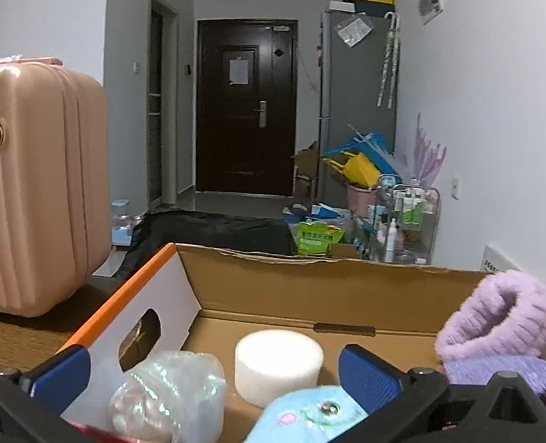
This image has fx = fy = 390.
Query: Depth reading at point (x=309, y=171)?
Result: 13.8 ft from the camera.
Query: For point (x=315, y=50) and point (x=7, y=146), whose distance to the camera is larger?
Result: Point (x=315, y=50) is the farther one.
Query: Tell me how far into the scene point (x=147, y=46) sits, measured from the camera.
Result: Its depth is about 9.8 ft.
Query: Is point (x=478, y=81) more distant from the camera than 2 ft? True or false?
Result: true
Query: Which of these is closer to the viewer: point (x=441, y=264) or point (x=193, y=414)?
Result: The nearer one is point (x=193, y=414).
